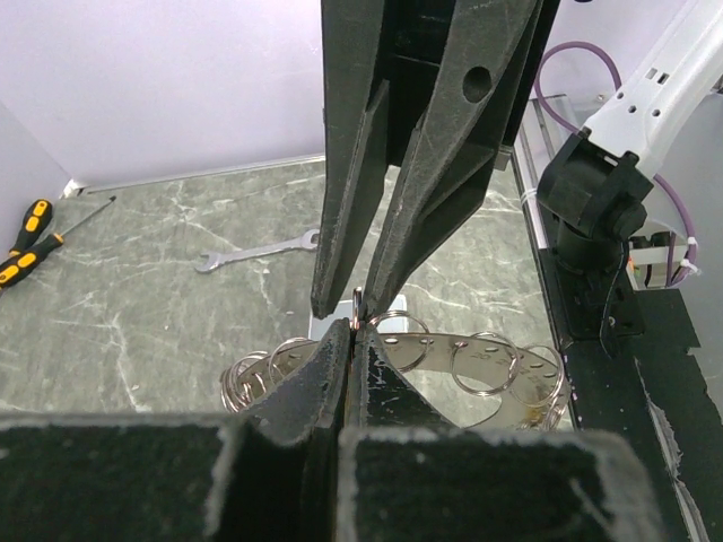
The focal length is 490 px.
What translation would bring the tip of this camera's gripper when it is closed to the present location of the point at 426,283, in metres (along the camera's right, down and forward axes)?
(0.075, -0.004, 0.399)

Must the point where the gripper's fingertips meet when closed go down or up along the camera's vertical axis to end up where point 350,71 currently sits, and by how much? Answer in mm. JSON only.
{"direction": "up", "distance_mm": 77}

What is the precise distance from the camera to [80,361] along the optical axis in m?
0.58

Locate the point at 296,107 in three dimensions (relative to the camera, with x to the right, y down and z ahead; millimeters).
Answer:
(-94, -238, 714)

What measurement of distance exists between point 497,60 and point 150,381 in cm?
52.6

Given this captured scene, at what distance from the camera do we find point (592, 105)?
2.233 feet

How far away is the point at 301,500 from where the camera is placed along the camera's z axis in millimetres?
51

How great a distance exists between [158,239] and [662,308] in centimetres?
62.2

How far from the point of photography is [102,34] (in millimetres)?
637

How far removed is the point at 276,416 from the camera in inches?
3.10

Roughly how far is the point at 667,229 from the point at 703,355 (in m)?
0.15

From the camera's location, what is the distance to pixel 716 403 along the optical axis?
1.332 feet

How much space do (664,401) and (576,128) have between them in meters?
0.37

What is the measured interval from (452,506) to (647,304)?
1.713 ft

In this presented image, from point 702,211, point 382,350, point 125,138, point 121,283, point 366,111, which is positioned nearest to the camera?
point 382,350

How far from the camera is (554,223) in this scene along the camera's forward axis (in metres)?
0.56

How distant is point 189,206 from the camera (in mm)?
716

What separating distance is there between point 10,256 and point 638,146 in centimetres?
79.5

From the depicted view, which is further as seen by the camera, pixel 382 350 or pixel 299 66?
pixel 299 66

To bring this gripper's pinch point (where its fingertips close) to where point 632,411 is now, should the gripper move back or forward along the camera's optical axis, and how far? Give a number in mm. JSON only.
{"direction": "forward", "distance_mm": 267}

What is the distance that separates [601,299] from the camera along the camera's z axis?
1.563ft

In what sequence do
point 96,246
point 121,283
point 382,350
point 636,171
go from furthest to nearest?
point 96,246, point 121,283, point 636,171, point 382,350

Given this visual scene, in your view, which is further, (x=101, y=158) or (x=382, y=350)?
(x=101, y=158)

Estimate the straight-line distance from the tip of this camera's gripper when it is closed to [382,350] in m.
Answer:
0.03

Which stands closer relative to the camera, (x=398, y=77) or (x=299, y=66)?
(x=398, y=77)

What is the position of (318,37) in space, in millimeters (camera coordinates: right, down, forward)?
(-56, -301, 631)

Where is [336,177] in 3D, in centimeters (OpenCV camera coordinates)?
(-0.8, -2.8, 15.0)
